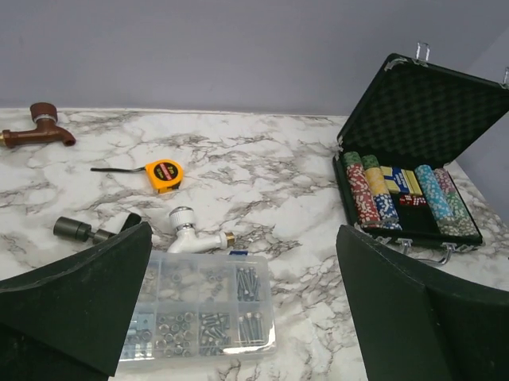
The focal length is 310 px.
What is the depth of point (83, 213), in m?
0.466
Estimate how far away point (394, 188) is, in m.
0.656
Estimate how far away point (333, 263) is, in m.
0.538
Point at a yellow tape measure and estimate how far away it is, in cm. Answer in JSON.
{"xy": [165, 174], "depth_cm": 52.3}
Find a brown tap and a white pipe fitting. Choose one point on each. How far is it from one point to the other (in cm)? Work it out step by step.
Brown tap: at (46, 132), depth ≈ 50.3 cm
White pipe fitting: at (188, 242), depth ≈ 46.1 cm
Difference across the image ≈ 29.6 cm
Depth difference = 50.3 - 46.1 = 4.2 cm
Total distance = sqrt(difference across the image^2 + depth difference^2) = sqrt(29.6^2 + 4.2^2) = 29.9 cm
